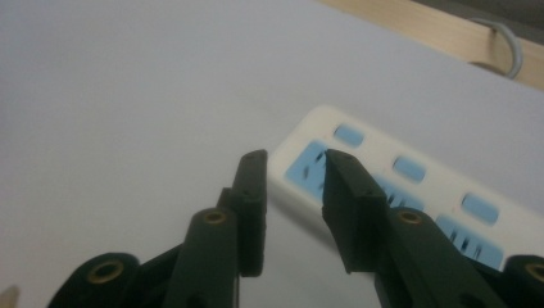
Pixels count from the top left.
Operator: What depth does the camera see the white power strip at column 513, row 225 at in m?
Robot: 0.150 m
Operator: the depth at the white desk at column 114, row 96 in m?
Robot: 0.249 m
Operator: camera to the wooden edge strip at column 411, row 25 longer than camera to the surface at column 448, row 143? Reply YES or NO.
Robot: YES
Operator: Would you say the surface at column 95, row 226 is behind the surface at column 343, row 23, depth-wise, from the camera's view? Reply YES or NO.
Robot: NO
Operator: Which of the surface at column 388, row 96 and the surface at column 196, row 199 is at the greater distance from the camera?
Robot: The surface at column 388, row 96
